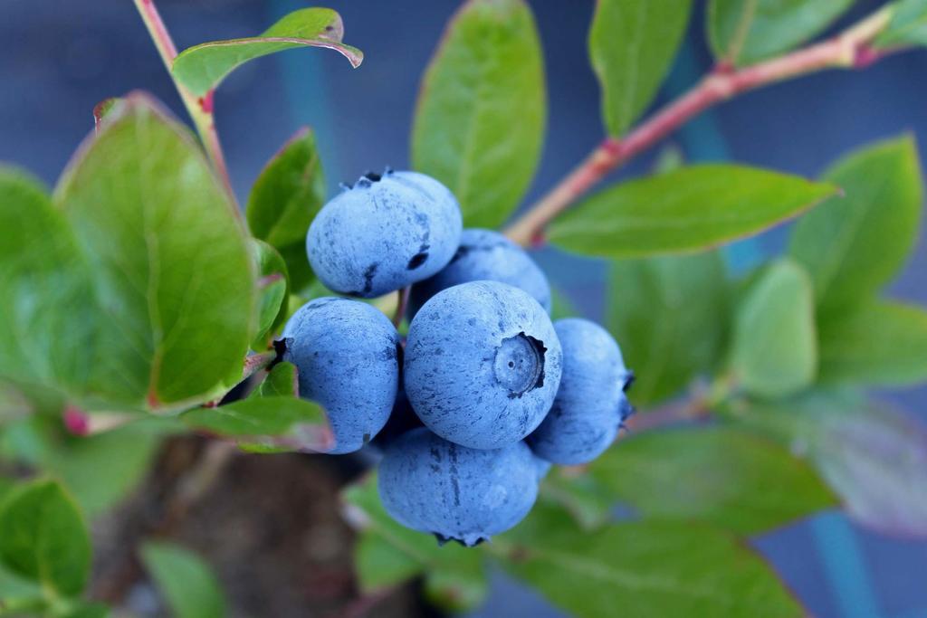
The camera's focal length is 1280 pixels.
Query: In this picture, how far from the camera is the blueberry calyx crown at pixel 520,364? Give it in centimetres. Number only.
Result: 12.1
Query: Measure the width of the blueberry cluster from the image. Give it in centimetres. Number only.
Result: 3.6
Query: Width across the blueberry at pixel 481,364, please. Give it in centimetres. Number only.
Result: 1.6
